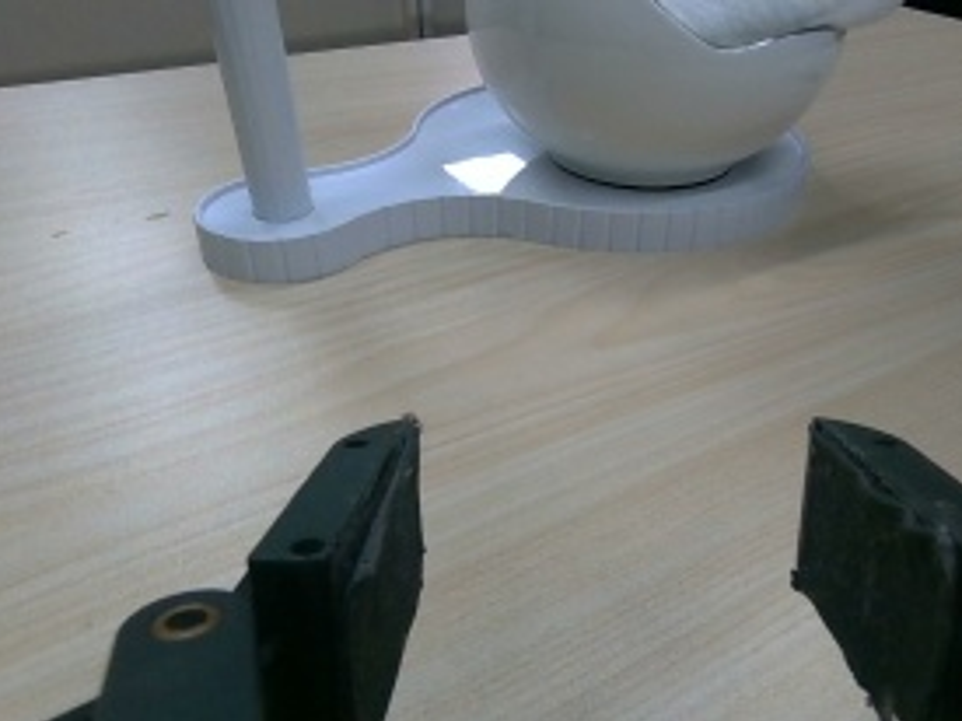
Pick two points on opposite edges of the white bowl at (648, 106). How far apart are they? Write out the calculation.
Real size ≈ 11.0 cm
Opposite edges: (494, 92), (816, 92)
Size in pixels = 816 - 494 = 322 px
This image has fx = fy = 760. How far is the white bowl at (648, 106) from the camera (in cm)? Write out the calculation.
Distance from the camera = focal length × real size / size in pixels = 760 × 11.0 / 322 = 26.0 cm
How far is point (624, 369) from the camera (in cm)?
21.6
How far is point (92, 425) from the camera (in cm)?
18.9
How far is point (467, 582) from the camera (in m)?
0.156
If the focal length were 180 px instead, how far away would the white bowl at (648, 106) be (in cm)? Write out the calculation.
Distance from the camera = focal length × real size / size in pixels = 180 × 11.0 / 322 = 6.1 cm
